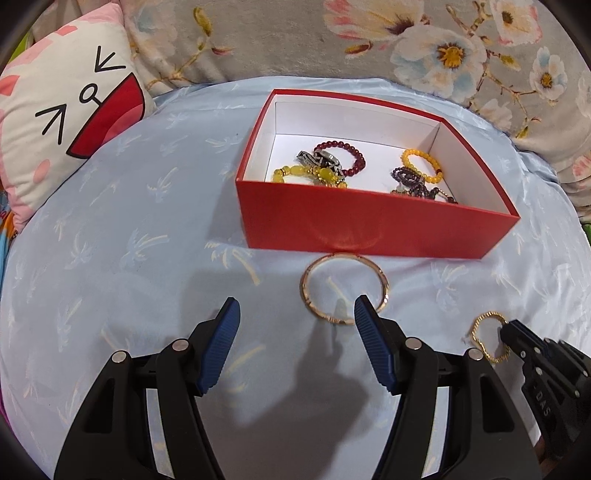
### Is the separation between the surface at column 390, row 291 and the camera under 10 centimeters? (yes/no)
no

